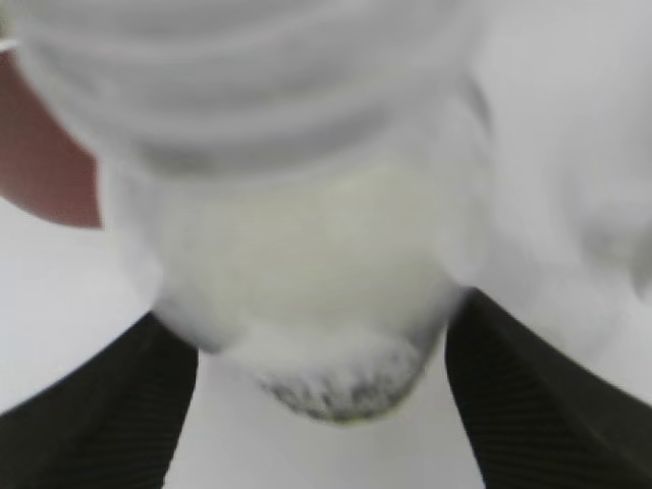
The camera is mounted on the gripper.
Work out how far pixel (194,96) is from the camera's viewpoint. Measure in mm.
Around 200 millimeters.
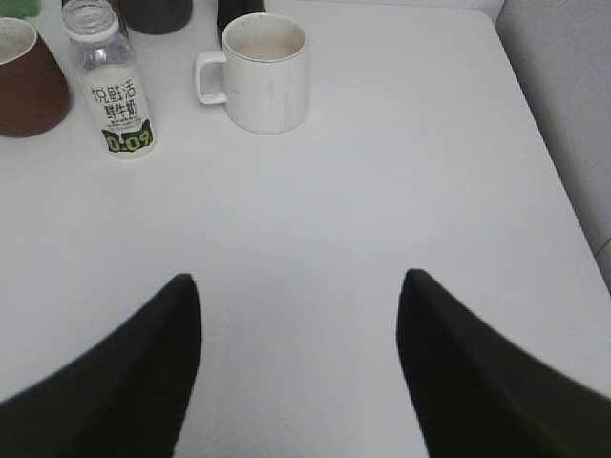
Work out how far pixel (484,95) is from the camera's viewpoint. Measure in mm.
Around 538 millimeters.
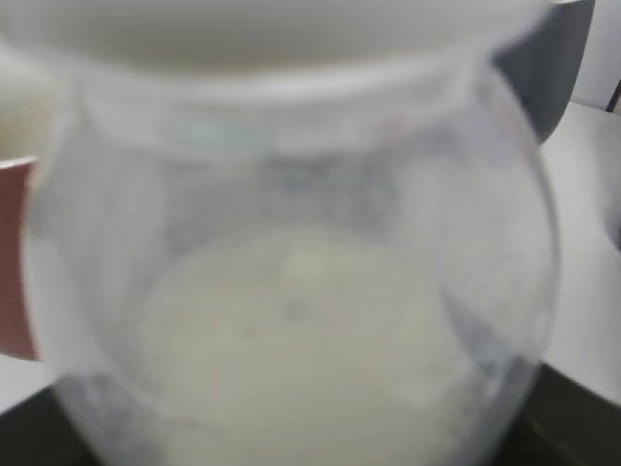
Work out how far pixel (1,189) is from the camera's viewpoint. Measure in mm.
Around 124 millimeters.
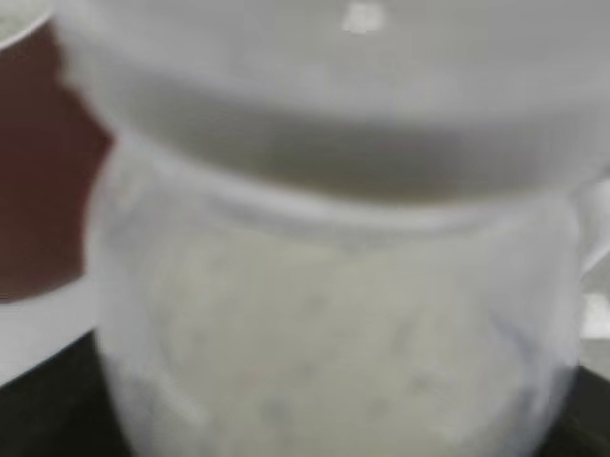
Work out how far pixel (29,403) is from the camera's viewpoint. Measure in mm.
Around 67 millimeters.
